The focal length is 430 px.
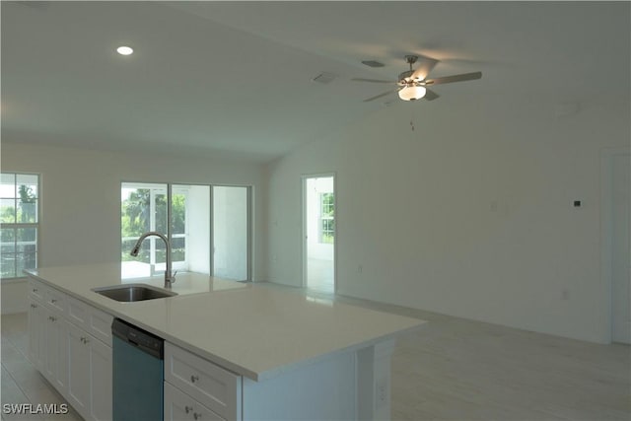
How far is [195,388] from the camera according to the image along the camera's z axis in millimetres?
1652

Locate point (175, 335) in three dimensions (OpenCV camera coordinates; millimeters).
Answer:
(-575, 513, 1769)

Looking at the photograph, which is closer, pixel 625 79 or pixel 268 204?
pixel 625 79

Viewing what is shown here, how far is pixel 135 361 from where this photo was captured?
6.62 ft

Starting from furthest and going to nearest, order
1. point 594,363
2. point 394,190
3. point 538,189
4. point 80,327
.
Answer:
point 394,190 > point 538,189 > point 594,363 > point 80,327

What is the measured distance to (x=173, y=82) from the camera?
4.63 metres

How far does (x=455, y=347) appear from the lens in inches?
173

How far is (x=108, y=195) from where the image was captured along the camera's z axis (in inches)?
255

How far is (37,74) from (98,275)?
2147 millimetres

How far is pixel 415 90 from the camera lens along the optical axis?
360cm

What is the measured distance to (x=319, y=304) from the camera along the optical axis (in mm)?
2436

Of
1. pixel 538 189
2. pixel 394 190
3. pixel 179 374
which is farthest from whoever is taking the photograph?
pixel 394 190

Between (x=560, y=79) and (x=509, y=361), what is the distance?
2.72m

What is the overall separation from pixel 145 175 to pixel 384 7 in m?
5.08

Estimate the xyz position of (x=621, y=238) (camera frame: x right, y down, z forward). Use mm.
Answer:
(3261, 294, 4602)

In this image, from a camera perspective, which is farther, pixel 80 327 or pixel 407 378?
pixel 407 378

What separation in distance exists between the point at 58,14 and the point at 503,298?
533cm

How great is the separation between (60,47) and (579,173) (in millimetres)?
5241

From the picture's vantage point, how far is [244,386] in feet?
4.81

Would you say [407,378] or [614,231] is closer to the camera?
[407,378]

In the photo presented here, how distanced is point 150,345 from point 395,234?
487cm

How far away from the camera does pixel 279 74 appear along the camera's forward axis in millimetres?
4773

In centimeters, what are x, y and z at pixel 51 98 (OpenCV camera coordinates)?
(-282, -120, 462)
